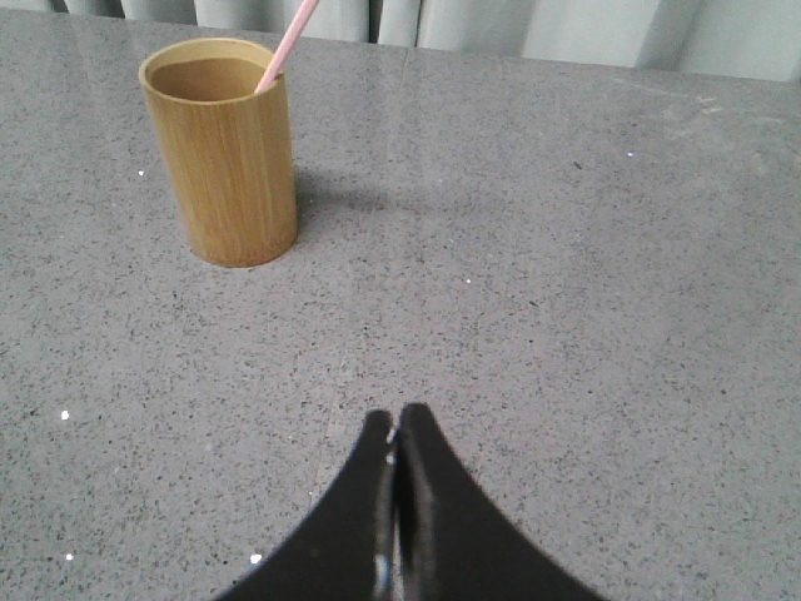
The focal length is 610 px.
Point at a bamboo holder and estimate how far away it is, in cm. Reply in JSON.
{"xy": [223, 137], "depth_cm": 35.2}
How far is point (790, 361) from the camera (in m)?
0.401
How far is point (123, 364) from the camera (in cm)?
37.3
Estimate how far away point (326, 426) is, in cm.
35.1
